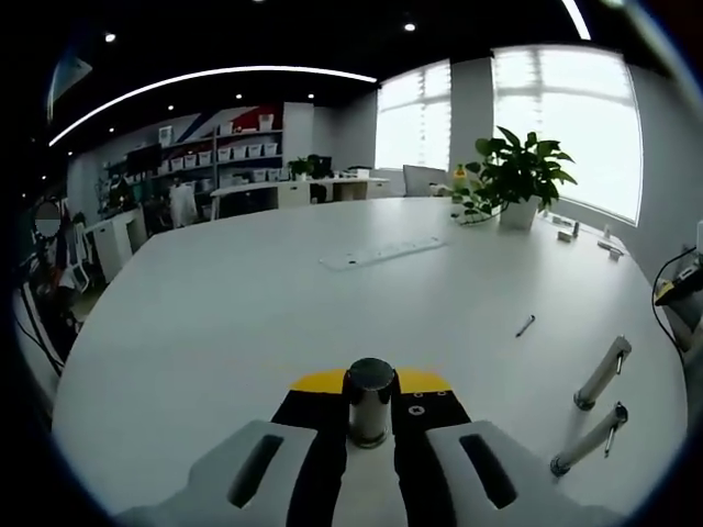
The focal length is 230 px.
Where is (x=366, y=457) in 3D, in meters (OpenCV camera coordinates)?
(0.000, 0.113, 0.104)

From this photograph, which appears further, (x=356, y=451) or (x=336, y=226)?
(x=336, y=226)

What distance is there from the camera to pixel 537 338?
7.60 inches

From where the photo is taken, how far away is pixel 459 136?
2389mm

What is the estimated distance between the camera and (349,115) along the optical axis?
4.44 meters

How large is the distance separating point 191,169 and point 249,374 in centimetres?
536.4

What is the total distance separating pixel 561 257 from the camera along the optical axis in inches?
17.31

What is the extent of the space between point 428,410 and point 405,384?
0.063 ft

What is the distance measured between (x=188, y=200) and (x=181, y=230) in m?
3.40

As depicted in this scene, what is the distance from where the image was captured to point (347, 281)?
30.9 cm

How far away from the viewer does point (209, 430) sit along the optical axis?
10.1 cm

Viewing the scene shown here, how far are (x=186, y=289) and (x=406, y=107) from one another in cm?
398.6

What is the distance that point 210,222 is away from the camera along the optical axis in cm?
67.1

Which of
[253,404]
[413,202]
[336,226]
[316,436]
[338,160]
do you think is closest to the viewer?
[316,436]

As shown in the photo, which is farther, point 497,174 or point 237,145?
point 237,145

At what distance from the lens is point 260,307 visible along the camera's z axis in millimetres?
244

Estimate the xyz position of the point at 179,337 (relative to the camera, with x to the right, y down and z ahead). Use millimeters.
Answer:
(-197, 74, 178)

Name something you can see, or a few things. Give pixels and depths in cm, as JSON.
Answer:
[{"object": "short grey metal pin", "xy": [370, 397], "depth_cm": 9.2}]
